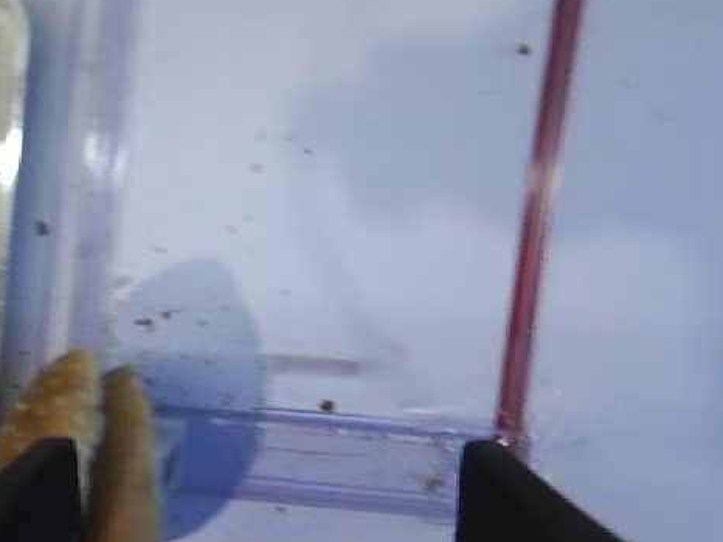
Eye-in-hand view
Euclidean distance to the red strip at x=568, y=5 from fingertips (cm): 23.9
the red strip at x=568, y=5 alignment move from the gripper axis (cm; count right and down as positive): (11.1, -6.8)
